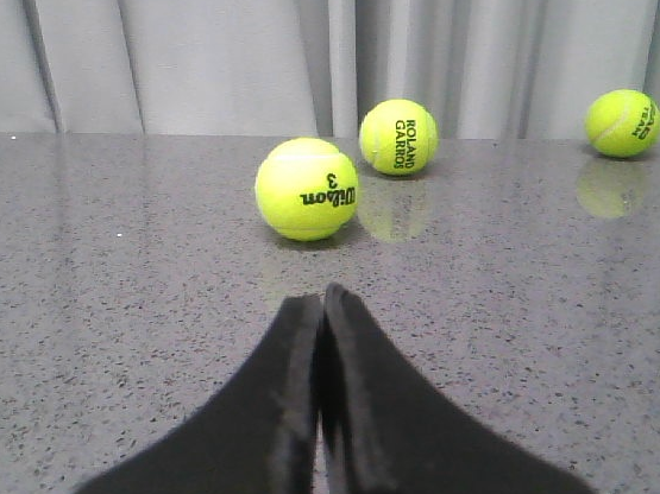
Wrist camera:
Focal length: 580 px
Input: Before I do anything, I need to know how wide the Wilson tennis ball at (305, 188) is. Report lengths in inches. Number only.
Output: 2.6
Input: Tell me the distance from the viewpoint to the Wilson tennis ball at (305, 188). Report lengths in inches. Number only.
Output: 14.0
